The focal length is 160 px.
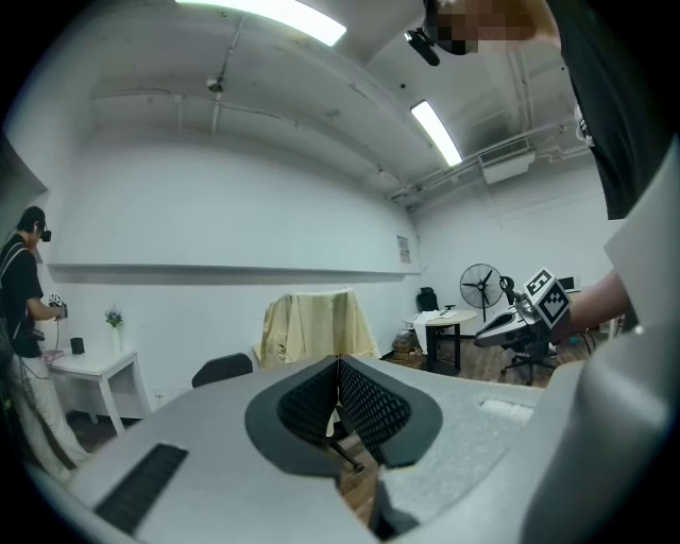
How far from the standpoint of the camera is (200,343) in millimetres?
1071

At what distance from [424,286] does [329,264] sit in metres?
2.556

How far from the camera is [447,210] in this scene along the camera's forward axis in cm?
296.1

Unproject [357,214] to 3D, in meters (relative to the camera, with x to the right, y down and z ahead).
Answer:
(0.254, -0.914, 2.420)

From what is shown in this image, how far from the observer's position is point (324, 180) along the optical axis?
2.125m

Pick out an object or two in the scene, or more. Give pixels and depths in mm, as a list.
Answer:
- shirt (313, 327): 562 mm

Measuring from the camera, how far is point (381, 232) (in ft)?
9.011

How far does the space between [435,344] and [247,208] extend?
2887 millimetres

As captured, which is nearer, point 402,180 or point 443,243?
point 402,180

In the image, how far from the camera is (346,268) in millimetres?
2121

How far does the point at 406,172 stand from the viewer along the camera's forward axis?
2672 mm

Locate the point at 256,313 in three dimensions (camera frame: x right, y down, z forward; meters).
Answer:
(-0.826, 0.407, 1.438)

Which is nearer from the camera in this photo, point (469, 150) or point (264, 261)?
point (264, 261)

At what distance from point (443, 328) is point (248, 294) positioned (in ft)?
11.660

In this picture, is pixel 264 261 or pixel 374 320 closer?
pixel 264 261

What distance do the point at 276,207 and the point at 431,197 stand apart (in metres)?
3.372

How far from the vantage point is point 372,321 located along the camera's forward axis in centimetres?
236.8

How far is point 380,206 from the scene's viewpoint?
2.874 meters
